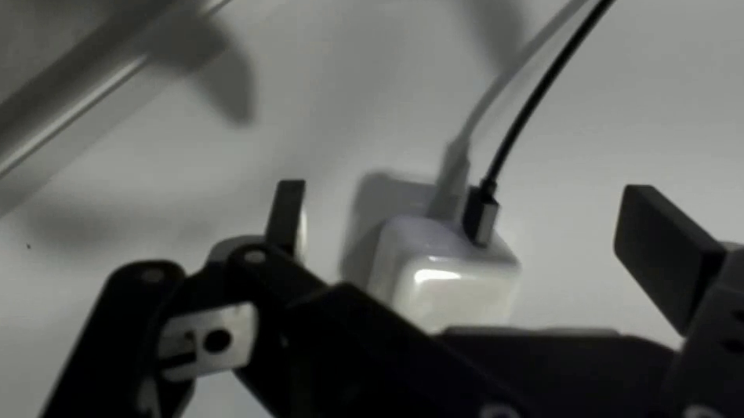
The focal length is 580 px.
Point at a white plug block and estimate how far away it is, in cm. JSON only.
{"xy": [444, 281], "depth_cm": 18.9}
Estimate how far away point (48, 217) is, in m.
0.190
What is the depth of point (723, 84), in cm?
21.5
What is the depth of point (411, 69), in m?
0.193
